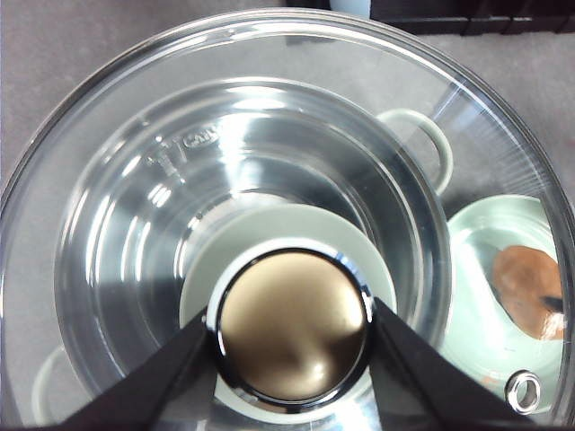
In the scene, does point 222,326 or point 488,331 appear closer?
point 222,326

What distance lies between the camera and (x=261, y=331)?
0.350ft

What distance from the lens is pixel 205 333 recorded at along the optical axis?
0.104 meters

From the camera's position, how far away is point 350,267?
110 millimetres

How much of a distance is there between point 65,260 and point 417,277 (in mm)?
210

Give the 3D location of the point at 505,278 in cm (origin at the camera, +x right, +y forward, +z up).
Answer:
(20.2, 40.3, -6.3)

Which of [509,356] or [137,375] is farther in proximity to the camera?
[509,356]

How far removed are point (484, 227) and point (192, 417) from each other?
39.1 cm

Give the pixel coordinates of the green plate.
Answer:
[482,315]

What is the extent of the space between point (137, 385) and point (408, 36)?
0.525 feet

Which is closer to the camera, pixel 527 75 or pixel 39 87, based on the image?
pixel 39 87

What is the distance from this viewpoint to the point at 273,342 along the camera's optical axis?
107mm

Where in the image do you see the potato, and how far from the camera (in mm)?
(529, 289), 387 mm

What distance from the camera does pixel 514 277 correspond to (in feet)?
1.305

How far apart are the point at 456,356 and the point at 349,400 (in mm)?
324

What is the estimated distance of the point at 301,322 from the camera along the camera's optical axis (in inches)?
4.23

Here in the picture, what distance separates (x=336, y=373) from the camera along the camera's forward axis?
0.351ft

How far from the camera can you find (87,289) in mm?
218

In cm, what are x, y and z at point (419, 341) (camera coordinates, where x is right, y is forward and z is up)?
(2.9, 10.0, -3.1)
